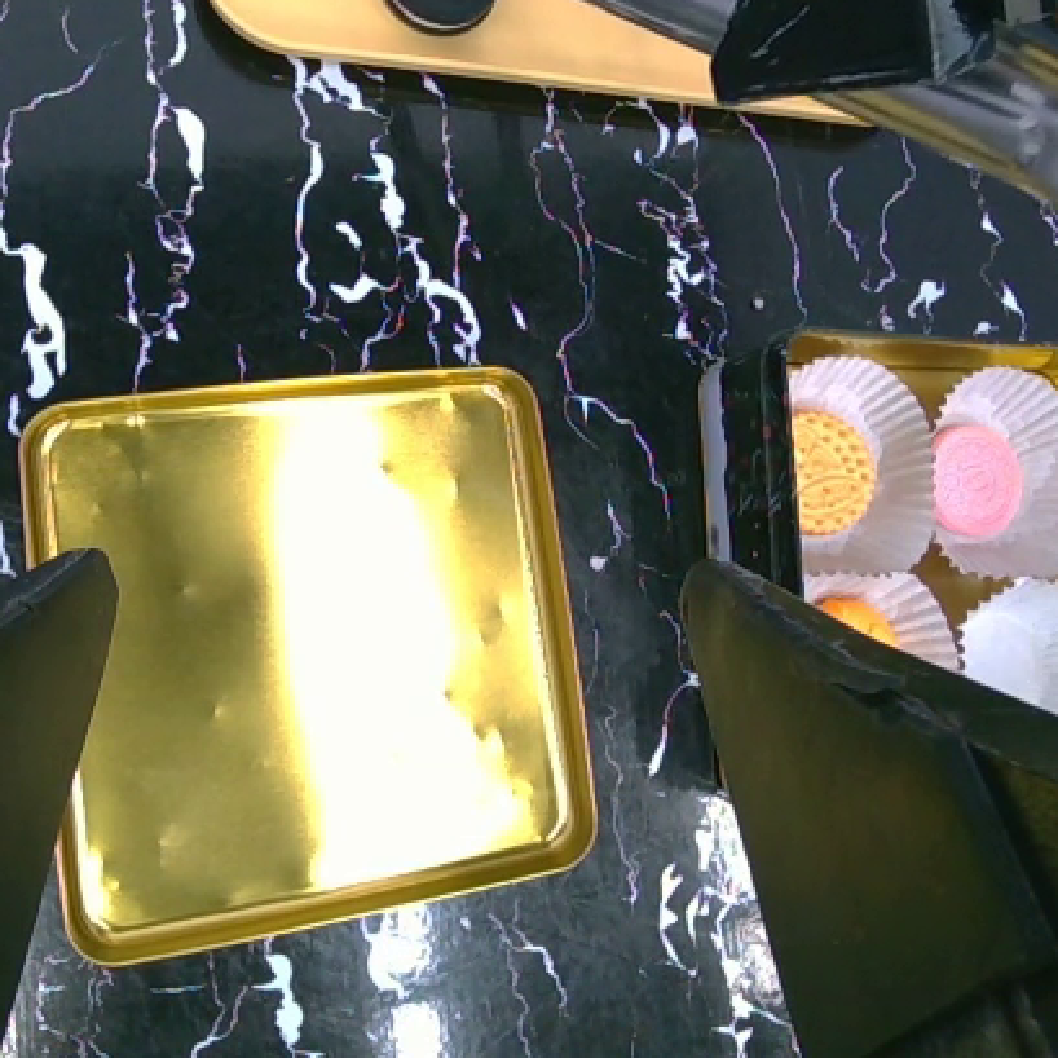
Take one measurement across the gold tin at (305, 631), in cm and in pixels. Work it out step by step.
Actual size ≈ 17.9 cm
Edge pixels: (279, 383), (336, 918)
Size in pixels = √((336 − 279)² + (918 − 383)²) = 538 px
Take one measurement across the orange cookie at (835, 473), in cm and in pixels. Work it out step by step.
Actual size ≈ 4.4 cm
Edge pixels: (831, 414), (840, 530)
Size in pixels = √((840 − 831)² + (530 − 414)²) = 116 px
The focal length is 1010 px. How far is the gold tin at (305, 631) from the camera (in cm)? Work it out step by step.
Distance from the camera = focal length × actual size / size in pixels = 1010 × 17.9 / 538 = 33.6 cm
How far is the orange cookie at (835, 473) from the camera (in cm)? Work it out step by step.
Distance from the camera = focal length × actual size / size in pixels = 1010 × 4.4 / 116 = 38.3 cm
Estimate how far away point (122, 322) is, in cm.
34.1
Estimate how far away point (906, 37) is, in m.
0.21
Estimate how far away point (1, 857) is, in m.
0.11
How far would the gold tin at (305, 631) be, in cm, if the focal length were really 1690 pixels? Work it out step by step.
Distance from the camera = focal length × actual size / size in pixels = 1690 × 17.9 / 538 = 56.2 cm
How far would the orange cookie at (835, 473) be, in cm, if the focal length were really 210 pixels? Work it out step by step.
Distance from the camera = focal length × actual size / size in pixels = 210 × 4.4 / 116 = 8.0 cm
